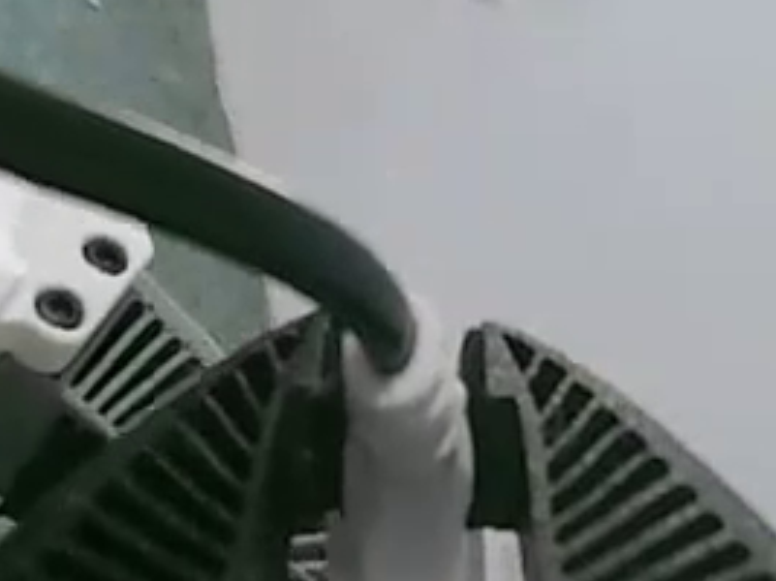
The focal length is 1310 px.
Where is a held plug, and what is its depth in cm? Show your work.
Pixel: (399, 533)
Edges: (344, 476), (472, 476)
Apparent span = 472 − 344 = 128 px
Physical span ≈ 1.1 cm
Distance from the camera = focal length × physical span ÷ apparent span = 1310 × 1.1 ÷ 128 = 11.3 cm
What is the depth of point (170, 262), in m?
0.64
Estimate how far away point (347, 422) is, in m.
0.12
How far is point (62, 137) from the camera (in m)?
0.07
